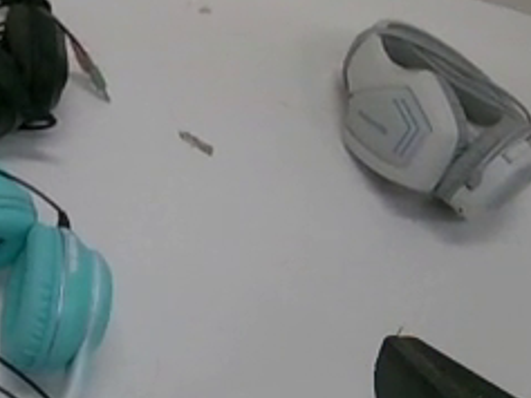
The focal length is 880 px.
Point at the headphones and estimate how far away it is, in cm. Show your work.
Pixel: (429, 121)
Edge pixels: (344, 63), (526, 185)
Size in pixels = √((526 − 344)² + (185 − 63)²) = 219 px
True size ≈ 18.6 cm
Depth = focal length × true size ÷ size in pixels = 880 × 18.6 ÷ 219 = 74.7 cm
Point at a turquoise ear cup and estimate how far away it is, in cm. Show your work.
Pixel: (57, 316)
Edge pixels: (44, 368), (71, 234)
Size in pixels = √((71 − 44)² + (368 − 234)²) = 137 px
True size ≈ 7.8 cm
Depth = focal length × true size ÷ size in pixels = 880 × 7.8 ÷ 137 = 50.1 cm
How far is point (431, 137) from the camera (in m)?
0.699
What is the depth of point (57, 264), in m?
0.495
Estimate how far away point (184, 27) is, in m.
0.778
